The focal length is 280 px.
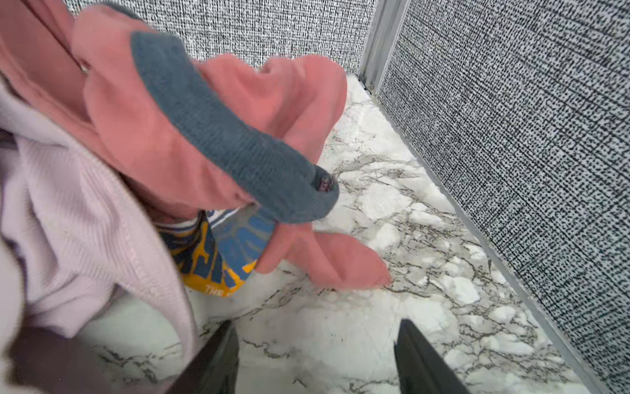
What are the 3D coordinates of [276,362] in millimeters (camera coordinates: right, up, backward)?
(-23, -91, -170)

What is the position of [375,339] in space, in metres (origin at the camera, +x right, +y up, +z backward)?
(0.040, -0.087, -0.189)

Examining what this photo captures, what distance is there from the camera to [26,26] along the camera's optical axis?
0.118 meters

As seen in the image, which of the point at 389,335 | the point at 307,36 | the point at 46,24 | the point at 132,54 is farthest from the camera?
the point at 307,36

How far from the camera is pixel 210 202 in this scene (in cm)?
9.8

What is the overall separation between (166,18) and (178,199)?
38.5 cm

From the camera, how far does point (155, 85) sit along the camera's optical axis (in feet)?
0.278

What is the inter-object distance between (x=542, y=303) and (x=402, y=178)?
182mm

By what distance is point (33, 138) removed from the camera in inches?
4.97

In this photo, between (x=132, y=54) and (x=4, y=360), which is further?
(x=4, y=360)

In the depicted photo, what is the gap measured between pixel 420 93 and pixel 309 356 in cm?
37.0

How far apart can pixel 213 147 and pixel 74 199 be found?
90 millimetres

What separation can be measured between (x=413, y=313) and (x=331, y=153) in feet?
0.555

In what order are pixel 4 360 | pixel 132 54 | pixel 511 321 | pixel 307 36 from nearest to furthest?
pixel 132 54 < pixel 4 360 < pixel 511 321 < pixel 307 36

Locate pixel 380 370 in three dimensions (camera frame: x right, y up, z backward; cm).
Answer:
(4.1, -10.0, -17.8)

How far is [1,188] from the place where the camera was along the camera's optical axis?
4.91 inches

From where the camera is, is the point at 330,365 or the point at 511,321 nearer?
the point at 330,365

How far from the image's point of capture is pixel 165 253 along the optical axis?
0.399 ft

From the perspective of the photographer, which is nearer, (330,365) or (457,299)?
(330,365)

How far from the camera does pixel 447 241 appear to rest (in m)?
0.255

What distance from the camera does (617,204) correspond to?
0.219 metres

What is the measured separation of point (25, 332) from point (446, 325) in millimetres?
238

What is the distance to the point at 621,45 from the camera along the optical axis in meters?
0.202
